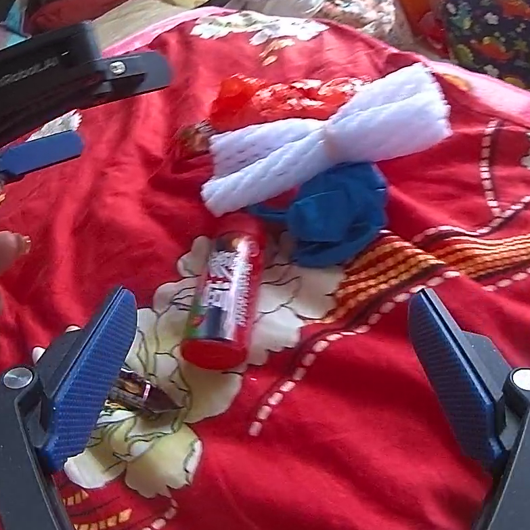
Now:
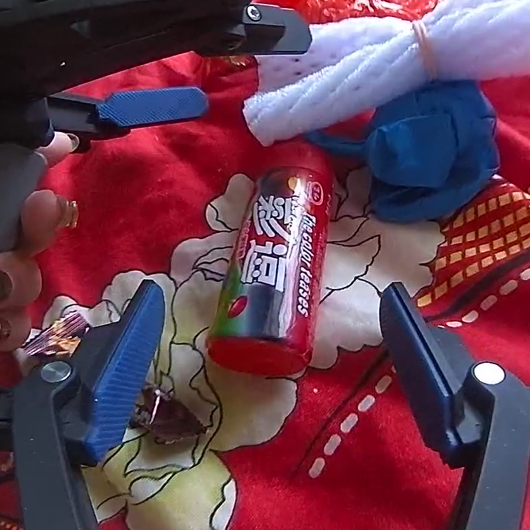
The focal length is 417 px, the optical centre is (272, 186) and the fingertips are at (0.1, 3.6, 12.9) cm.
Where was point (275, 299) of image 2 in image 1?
[222, 315]
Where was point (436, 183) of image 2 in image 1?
[337, 238]
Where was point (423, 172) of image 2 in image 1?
[326, 231]
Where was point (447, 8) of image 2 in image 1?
[347, 110]
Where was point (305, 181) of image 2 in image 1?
[245, 240]
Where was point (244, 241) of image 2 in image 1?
[203, 282]
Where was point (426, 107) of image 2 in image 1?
[330, 185]
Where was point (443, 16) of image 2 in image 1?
[343, 117]
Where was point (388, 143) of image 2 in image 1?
[301, 212]
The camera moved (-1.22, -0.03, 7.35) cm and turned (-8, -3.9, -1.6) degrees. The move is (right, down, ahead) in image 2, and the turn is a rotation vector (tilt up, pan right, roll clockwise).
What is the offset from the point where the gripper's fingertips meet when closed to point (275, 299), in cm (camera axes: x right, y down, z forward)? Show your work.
Same point in image 1: (222, 315)
Lens distortion: too large to triangulate
Estimated depth ≈ 12.1 cm
Right of the camera = (x - centre x) · depth / focal length = (275 - 272) · 12.1 / 417 = 0.1 cm
Down from the camera = (y - centre y) · depth / focal length = (299 - 186) · 12.1 / 417 = 3.3 cm
From the fingertips = (right, down, depth) - fingertips = (0.1, 3.3, 12.1) - (0.1, 3.6, 12.9) = (0.0, -0.3, -0.8) cm
If I closed now, would that point be between the fingertips? yes
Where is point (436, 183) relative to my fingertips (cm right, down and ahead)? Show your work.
Same point in image 1: (337, 238)
Lens distortion: too large to triangulate
Estimated depth ≈ 15.1 cm
Right of the camera ≈ 6.3 cm
Down from the camera ≈ -0.1 cm
From the fingertips = (right, down, depth) - fingertips = (6.3, -0.1, 15.1) - (0.1, 3.6, 12.9) = (6.2, -3.7, 2.2) cm
If I closed now, would that point be between the fingertips? no
